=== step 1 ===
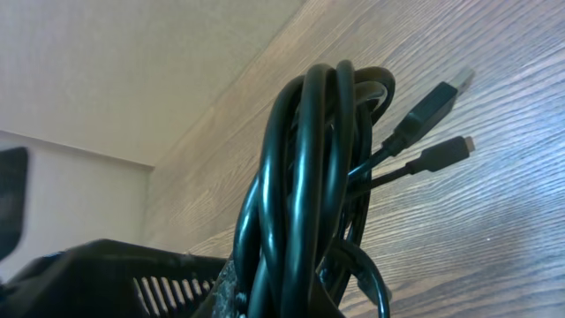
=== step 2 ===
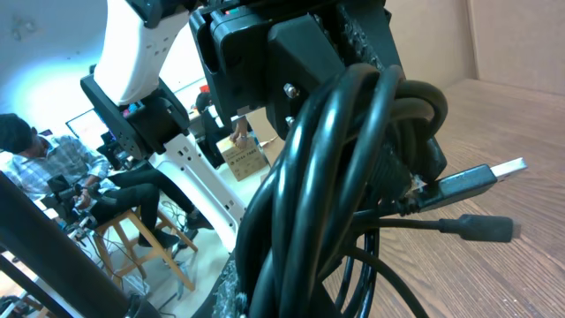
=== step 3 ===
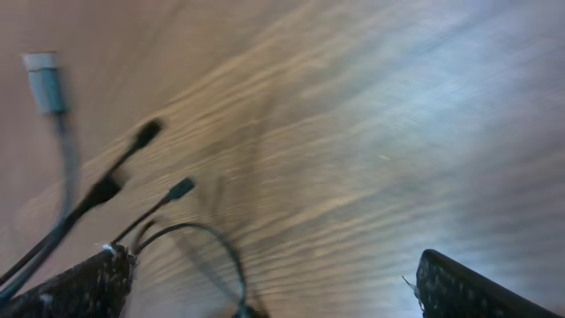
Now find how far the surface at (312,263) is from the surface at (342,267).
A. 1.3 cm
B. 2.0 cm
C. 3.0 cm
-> C.
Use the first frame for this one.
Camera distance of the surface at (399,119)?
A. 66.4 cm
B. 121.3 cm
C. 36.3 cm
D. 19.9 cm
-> C.
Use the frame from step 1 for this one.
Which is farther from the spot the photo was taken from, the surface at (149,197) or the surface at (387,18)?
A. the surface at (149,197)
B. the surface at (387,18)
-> A.
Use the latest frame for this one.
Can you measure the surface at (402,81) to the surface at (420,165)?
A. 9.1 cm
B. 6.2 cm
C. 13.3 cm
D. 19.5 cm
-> B.
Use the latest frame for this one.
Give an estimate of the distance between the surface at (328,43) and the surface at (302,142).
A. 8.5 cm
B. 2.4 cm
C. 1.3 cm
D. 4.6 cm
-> A.
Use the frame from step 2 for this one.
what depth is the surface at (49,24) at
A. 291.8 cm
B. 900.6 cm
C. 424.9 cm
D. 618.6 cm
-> A.
